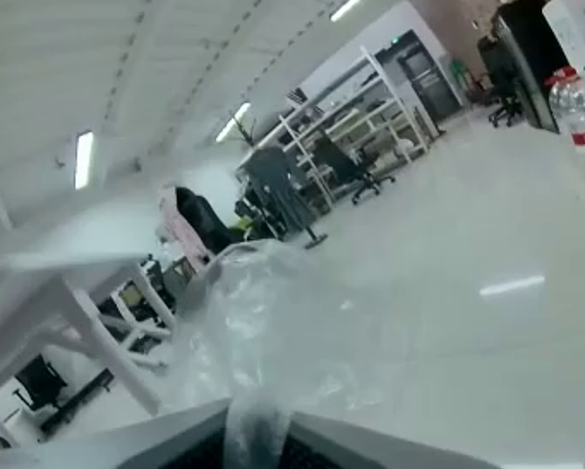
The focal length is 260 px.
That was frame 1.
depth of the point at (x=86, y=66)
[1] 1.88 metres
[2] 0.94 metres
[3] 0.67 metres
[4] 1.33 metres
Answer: 1
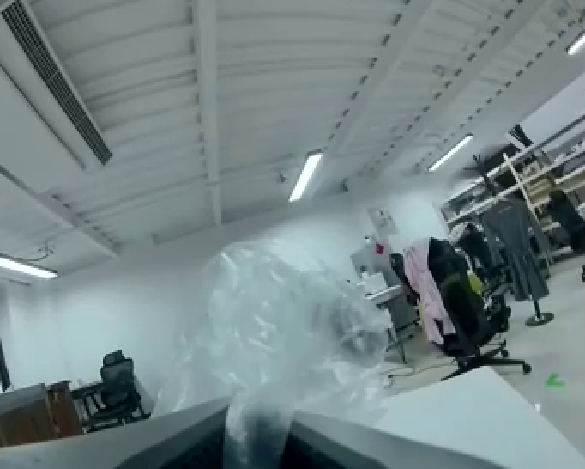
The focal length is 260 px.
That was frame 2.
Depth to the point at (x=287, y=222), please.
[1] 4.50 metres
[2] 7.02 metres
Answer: 1
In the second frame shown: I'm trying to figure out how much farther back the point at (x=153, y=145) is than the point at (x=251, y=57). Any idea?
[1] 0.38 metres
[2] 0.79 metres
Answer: 1
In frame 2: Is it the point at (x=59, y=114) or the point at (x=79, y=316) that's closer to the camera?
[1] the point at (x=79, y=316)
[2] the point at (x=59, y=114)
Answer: 2
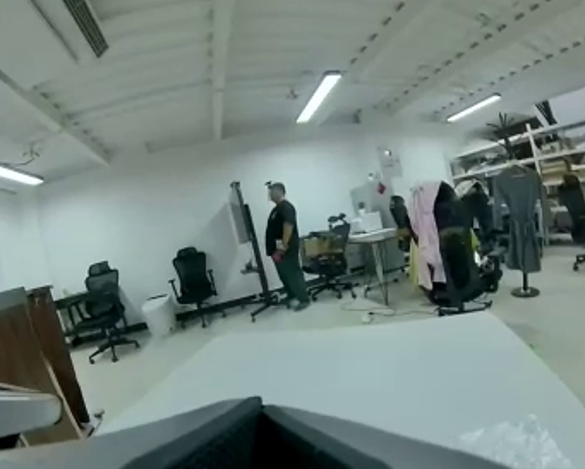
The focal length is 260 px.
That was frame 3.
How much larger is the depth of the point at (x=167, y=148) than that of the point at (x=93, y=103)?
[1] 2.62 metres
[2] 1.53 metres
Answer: 2
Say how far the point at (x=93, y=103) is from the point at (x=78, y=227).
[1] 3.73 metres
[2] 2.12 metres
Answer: 2
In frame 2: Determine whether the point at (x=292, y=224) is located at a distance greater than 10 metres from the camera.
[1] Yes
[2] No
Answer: 2
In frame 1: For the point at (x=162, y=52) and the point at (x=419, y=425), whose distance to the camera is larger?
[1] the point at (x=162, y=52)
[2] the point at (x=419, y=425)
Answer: 1
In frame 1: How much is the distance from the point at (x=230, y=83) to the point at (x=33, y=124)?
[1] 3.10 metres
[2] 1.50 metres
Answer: 1
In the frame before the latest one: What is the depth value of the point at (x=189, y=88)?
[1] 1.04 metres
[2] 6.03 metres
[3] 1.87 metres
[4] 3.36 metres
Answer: 3
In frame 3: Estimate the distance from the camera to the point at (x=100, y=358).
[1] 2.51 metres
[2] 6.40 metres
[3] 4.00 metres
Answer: 1
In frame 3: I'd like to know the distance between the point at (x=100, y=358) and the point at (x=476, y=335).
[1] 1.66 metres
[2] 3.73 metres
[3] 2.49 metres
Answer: 2
